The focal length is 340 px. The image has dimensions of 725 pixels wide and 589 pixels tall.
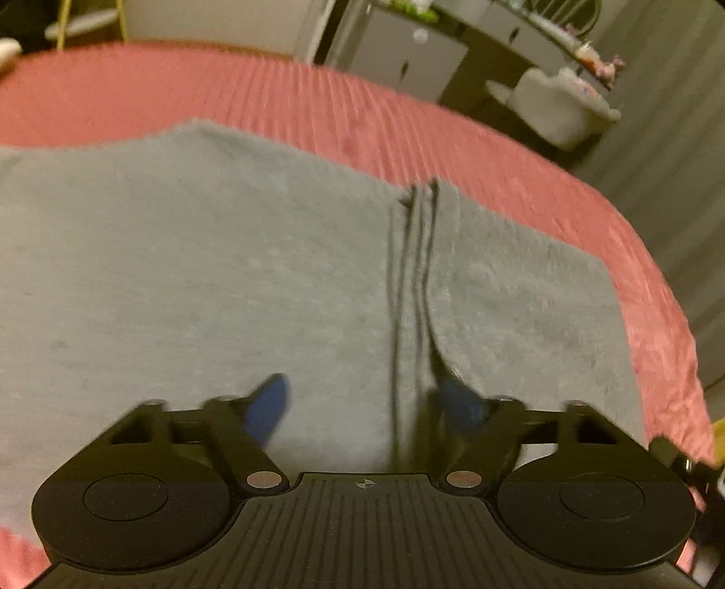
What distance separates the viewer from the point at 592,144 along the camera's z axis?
126.5cm

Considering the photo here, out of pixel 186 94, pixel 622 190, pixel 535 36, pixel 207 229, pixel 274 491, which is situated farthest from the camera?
pixel 622 190

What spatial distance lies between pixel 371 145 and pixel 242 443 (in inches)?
11.57

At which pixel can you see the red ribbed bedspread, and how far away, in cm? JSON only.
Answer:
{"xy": [317, 99], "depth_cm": 31.8}

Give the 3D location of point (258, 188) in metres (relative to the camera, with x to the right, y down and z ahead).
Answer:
(-0.069, -0.078, 0.211)

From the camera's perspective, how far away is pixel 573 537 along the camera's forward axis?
40 millimetres

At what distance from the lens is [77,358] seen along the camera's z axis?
0.134 meters

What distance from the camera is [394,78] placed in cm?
114.5

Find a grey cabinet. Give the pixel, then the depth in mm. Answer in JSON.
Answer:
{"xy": [398, 59], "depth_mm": 1066}

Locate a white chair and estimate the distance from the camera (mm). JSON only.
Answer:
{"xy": [562, 104], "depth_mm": 996}

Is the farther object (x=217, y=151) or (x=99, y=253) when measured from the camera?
(x=217, y=151)

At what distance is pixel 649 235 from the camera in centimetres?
102.6

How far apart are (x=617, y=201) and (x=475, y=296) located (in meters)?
1.511

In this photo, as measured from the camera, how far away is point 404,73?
112.2cm

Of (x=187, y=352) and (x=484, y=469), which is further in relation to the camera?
(x=187, y=352)

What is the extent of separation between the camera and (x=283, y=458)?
0.473ft

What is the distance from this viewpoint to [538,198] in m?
0.410

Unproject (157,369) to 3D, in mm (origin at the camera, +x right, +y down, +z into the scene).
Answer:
(-103, 33, 148)

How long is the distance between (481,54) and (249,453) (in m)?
1.587

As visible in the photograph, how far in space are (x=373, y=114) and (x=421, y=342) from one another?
0.898 ft
